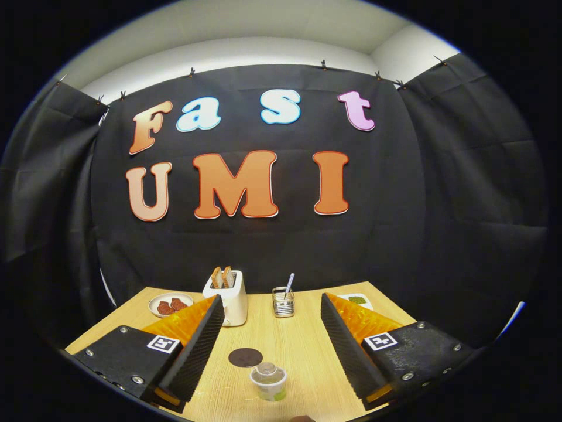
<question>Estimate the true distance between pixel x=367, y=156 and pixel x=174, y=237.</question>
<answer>Roughly 958 millimeters.</answer>
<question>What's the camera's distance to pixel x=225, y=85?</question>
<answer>Roughly 743 millimeters.</answer>
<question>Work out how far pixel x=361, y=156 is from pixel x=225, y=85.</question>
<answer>Roughly 776 millimeters.</answer>
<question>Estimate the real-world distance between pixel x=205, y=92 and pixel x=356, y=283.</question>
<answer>Roughly 1306 millimeters.</answer>
